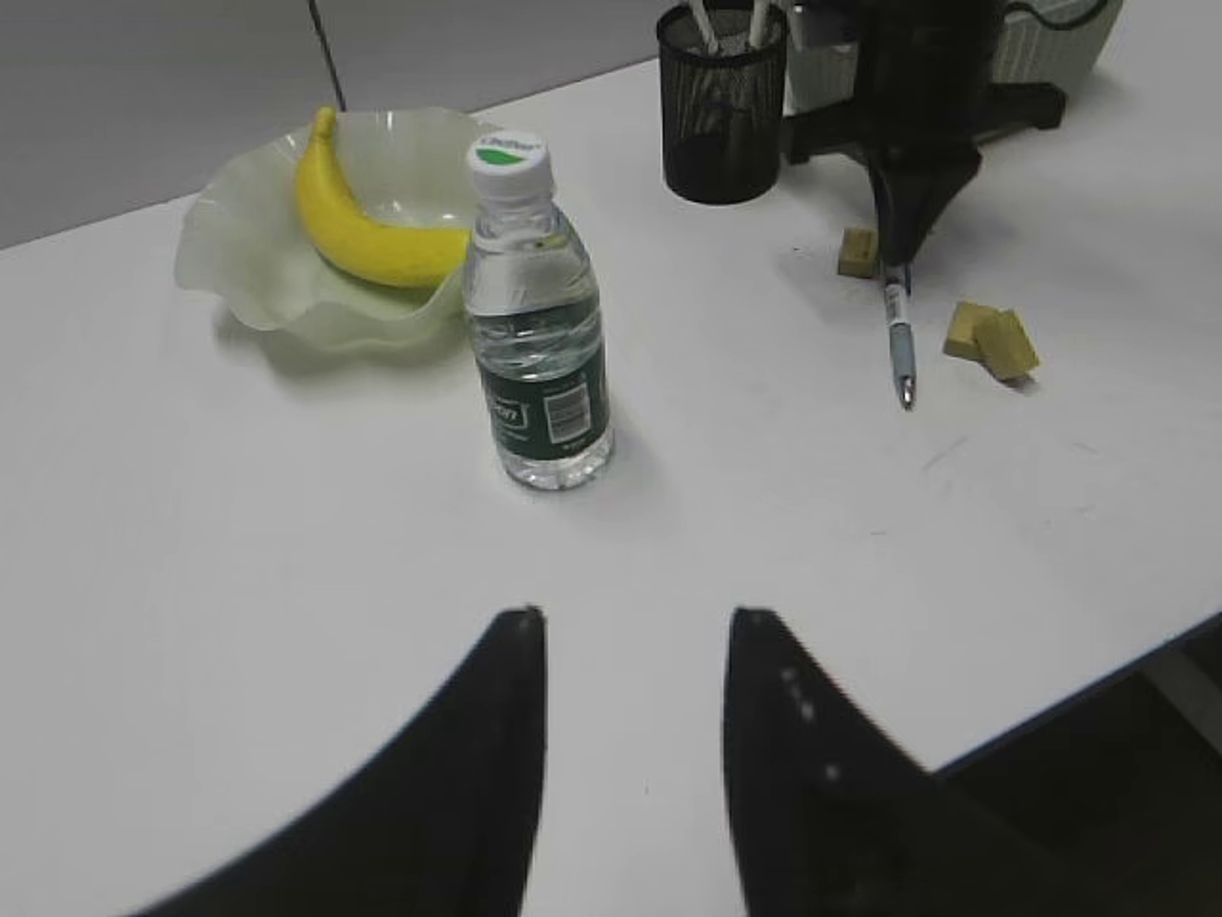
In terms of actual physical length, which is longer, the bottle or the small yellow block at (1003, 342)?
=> bottle
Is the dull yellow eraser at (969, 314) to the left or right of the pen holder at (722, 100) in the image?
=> right
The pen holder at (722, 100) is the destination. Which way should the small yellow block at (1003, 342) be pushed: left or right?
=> left
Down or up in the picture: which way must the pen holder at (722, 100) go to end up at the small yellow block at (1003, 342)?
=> down
